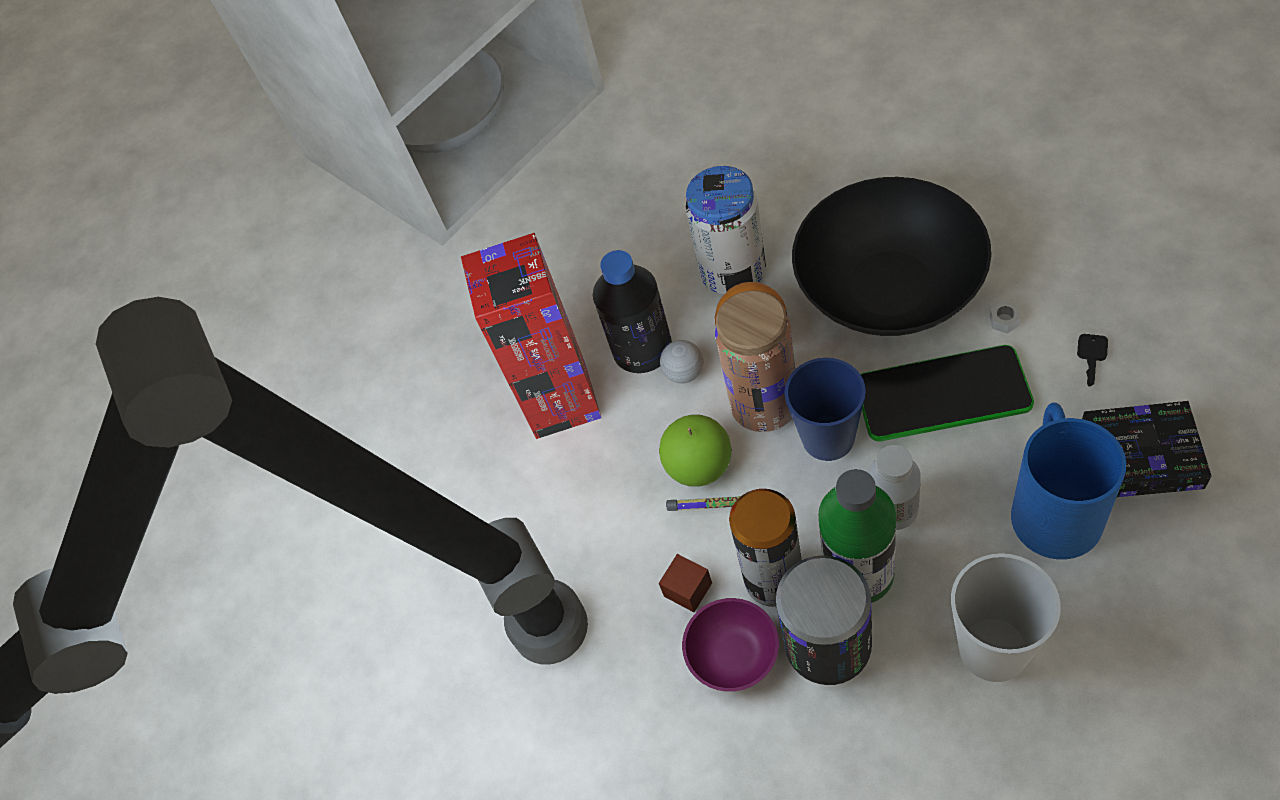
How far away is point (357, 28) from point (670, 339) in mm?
468

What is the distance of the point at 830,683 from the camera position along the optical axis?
99.6 centimetres

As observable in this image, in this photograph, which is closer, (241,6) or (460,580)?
(460,580)

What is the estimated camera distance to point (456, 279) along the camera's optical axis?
51.26 inches

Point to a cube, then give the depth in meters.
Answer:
[685,582], 1.040 meters

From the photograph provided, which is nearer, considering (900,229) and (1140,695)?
(1140,695)

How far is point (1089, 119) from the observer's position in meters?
1.266

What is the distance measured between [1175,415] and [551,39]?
79.4 cm

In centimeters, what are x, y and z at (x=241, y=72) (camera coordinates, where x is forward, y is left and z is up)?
(154.2, 51.7, 42.5)

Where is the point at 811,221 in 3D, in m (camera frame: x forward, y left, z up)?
(1.197, -0.173, 0.180)

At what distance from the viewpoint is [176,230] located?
1414 millimetres

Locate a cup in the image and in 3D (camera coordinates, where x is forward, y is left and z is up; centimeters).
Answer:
(826, 402), at (111.6, -17.5, -0.2)

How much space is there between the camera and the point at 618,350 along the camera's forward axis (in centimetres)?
117.2

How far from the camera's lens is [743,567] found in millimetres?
997

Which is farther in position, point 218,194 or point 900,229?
point 218,194

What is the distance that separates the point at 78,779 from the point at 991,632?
0.821 metres

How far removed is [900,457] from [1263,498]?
320mm

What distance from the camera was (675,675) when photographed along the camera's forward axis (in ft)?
3.384

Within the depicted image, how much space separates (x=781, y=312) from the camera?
102.6 centimetres
